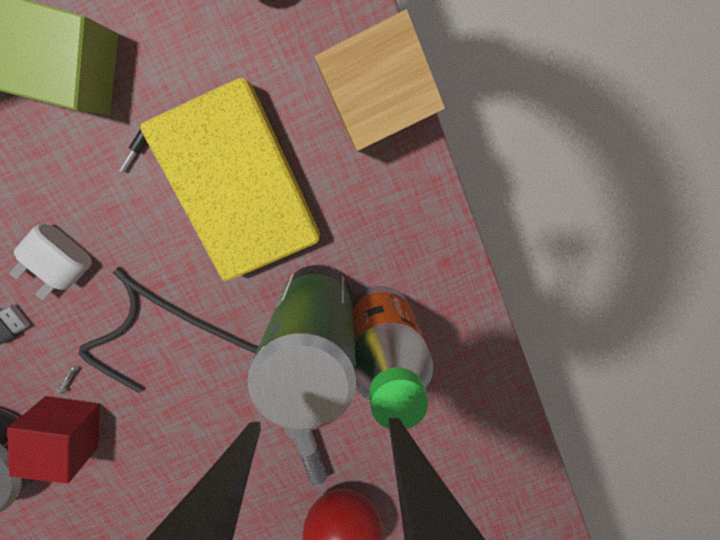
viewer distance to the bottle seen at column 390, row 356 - 24.1 centimetres
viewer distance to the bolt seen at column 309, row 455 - 35.4 centimetres
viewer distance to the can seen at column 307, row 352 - 20.4 centimetres
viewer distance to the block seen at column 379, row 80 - 24.5 centimetres
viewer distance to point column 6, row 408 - 35.4 centimetres
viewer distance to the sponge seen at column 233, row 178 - 28.4 centimetres
